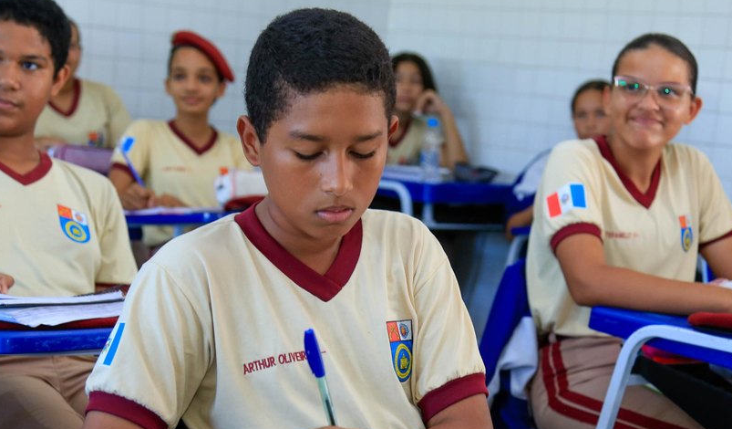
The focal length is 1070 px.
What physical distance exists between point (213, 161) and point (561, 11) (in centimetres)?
199

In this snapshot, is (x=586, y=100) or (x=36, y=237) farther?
(x=586, y=100)

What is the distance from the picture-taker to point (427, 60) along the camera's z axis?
19.1 feet

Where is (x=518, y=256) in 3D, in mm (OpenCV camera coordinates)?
(678, 189, 4766)

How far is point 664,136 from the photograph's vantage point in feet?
8.84

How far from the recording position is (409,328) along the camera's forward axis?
4.95 ft

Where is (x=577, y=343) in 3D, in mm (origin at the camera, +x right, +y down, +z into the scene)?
(516, 315, 2606)

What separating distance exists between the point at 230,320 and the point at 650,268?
62.8 inches

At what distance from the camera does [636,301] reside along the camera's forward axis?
7.67ft

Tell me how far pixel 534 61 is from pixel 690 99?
2657mm

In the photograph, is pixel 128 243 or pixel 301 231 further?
pixel 128 243

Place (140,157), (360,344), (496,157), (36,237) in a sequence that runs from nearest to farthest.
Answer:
(360,344), (36,237), (140,157), (496,157)

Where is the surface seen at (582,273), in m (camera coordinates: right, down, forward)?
(0.50, 0.13, 2.46)

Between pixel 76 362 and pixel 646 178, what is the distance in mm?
1483

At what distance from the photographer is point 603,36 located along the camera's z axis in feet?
16.6

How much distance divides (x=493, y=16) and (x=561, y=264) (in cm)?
321

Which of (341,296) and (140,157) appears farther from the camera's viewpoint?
(140,157)

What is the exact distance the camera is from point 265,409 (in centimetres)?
137

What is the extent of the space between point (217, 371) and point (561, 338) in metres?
1.49

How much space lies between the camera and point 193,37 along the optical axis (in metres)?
4.40

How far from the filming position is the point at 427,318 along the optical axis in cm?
152

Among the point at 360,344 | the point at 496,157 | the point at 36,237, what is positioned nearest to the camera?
the point at 360,344

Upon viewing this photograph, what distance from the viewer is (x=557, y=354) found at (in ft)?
8.48
